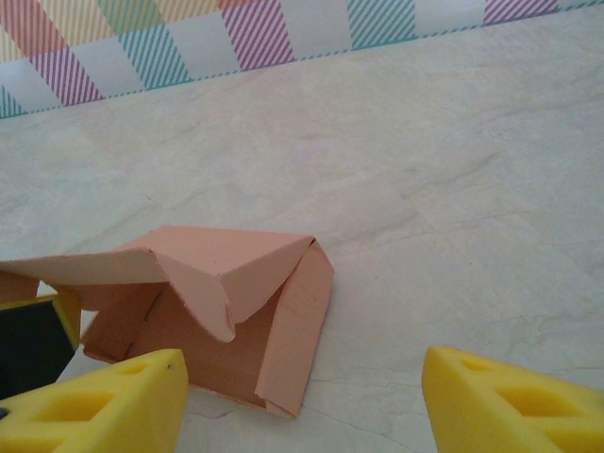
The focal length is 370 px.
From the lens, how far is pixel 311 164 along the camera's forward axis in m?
0.377

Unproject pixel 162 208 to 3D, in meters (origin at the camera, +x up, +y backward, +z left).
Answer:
(0.021, -0.389, 0.142)

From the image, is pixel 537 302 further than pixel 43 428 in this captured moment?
Yes

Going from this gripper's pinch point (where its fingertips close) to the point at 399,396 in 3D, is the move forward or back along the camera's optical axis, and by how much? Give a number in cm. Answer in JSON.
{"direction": "forward", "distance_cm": 12.6}

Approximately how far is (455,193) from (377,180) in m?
0.068

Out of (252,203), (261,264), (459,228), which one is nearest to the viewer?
(261,264)

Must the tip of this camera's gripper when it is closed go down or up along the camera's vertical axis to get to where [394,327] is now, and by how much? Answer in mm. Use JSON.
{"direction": "down", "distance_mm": 31}

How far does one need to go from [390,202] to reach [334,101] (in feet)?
0.594

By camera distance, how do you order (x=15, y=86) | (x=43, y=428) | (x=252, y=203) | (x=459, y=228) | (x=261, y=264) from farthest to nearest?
(x=15, y=86) > (x=252, y=203) > (x=459, y=228) > (x=261, y=264) > (x=43, y=428)

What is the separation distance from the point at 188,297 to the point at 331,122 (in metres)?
0.305

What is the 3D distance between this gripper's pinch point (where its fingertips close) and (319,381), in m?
0.157

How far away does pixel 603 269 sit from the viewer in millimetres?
238

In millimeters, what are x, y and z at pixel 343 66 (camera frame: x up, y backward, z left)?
(214, -489, -61)

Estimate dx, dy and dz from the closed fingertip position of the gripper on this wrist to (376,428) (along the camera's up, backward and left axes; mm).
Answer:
(-80, -118, -44)

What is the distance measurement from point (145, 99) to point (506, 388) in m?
0.618

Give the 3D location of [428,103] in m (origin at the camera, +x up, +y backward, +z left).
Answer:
(0.133, -0.395, -0.141)

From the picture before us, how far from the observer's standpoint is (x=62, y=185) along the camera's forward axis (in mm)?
469

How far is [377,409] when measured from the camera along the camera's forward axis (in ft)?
0.714

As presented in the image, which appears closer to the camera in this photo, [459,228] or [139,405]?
[139,405]

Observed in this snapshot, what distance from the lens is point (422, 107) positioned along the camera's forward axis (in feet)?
1.289

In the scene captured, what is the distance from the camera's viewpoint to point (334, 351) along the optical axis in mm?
246

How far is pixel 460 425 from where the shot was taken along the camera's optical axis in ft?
0.239

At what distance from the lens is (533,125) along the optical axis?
0.336 m

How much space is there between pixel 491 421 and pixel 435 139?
0.333 m

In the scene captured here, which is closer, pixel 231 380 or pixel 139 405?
pixel 139 405

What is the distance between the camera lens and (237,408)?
23.7 cm

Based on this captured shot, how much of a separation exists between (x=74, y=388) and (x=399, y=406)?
192 millimetres
